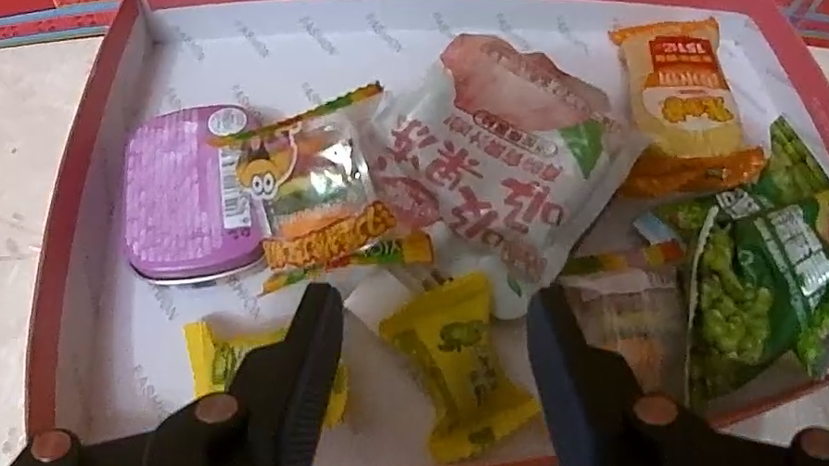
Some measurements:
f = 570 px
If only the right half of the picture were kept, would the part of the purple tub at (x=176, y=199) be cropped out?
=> yes
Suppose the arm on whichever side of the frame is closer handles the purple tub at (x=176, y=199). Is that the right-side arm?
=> no
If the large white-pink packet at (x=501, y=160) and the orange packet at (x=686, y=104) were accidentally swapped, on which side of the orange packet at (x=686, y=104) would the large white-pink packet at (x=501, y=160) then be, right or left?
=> right
